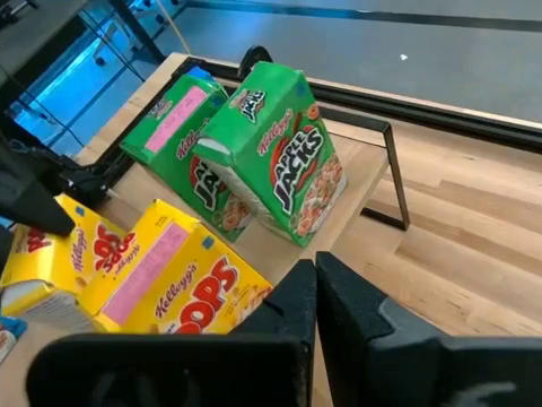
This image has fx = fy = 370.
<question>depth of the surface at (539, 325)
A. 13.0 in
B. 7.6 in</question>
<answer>A. 13.0 in</answer>
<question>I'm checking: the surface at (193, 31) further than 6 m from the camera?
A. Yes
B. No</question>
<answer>B. No</answer>
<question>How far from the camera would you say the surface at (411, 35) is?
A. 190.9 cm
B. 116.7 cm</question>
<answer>A. 190.9 cm</answer>
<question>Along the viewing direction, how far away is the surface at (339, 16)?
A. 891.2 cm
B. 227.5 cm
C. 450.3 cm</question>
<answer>B. 227.5 cm</answer>
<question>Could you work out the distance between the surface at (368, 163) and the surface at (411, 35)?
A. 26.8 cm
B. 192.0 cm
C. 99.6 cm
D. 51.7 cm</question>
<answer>B. 192.0 cm</answer>
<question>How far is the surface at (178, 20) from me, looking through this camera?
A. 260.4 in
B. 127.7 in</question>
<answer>B. 127.7 in</answer>
